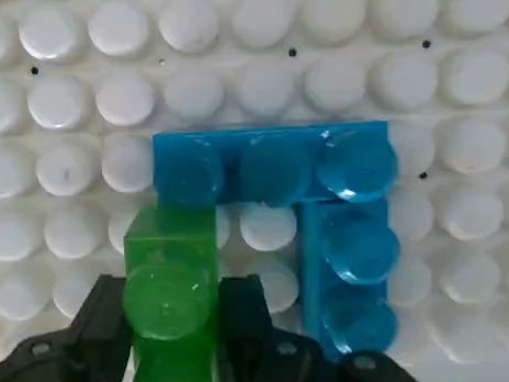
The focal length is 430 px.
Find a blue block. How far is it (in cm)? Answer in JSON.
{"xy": [276, 167], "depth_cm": 15.9}
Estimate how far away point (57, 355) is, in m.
0.101
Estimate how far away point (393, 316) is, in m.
0.167
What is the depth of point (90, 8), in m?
0.193
